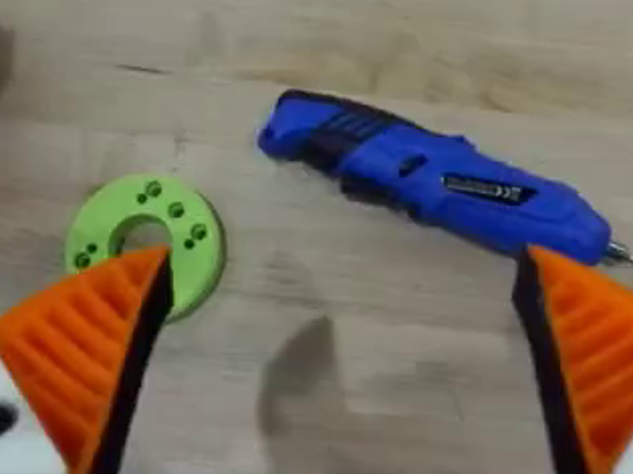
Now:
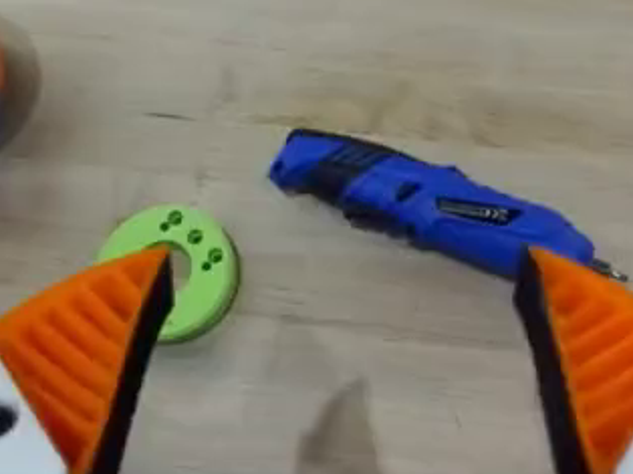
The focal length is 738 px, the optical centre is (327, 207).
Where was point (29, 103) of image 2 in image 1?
out of view
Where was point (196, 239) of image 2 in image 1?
[177, 212]
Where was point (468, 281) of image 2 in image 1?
[472, 260]
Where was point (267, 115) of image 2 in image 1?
[252, 70]
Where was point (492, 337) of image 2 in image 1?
[499, 322]
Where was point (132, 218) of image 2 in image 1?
[105, 188]
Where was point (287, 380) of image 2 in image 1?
[277, 366]
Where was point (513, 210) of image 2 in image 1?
[526, 189]
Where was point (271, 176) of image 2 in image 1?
[259, 143]
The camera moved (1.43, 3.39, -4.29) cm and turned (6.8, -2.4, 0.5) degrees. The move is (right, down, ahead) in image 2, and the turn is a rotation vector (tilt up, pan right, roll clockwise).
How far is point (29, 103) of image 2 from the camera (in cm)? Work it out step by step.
In image 1: out of view, so can't triangulate
Depth by eye ≈ 52.9 cm
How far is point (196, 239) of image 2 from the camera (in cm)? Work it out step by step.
In image 1: (177, 212)
Lens distortion: small
Corrected for the turn = (177, 212) rotated by (-6.8, 2.4, -0.5) degrees = (208, 301)
Shift in y = 301 - 239 = 62 px
Pixels from centre = 301 - 207 = 94 px
Depth = (focal length * move down - pixels from centre * move ahead) / shift = (738 * 3.39 - 94 * (-4.29)) / 62 = (2501.82 - (-403.26)) / 62 = 2905.08 / 62 = 46.9 cm
